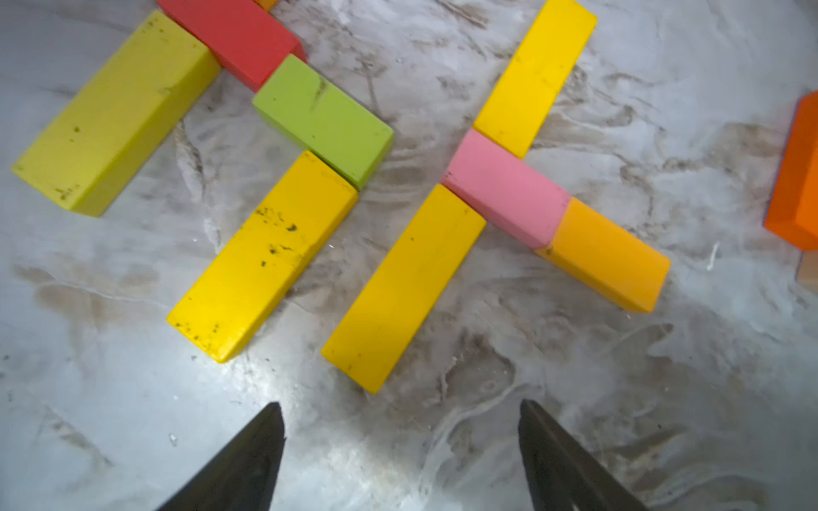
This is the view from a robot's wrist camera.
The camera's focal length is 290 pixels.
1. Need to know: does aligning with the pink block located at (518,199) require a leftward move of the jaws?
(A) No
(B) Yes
A
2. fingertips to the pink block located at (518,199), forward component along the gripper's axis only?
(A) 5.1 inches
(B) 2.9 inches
B
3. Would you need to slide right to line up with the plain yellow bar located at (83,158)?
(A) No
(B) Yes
A
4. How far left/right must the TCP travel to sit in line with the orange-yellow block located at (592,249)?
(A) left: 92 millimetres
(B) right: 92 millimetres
B
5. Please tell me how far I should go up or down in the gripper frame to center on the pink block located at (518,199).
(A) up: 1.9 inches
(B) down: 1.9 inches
A
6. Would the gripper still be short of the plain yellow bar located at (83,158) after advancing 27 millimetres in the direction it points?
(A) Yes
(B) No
A
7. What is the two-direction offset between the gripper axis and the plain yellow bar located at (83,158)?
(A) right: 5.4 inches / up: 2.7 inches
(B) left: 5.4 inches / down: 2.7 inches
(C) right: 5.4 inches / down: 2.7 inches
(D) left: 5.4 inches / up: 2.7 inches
D
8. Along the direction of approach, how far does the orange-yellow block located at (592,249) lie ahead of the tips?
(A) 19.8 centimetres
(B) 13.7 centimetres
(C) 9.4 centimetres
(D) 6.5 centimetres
D
